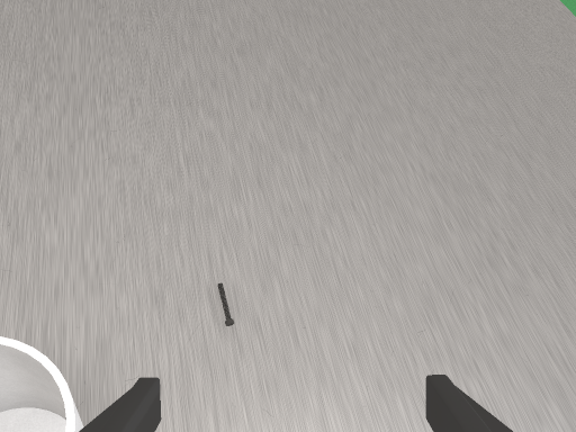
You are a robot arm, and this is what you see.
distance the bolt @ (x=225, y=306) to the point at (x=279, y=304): 4.1 centimetres
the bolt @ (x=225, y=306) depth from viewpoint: 32.4 centimetres
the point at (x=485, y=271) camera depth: 41.2 centimetres
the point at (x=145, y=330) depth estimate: 30.5 centimetres
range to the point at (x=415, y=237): 41.5 centimetres
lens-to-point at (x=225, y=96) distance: 46.0 centimetres
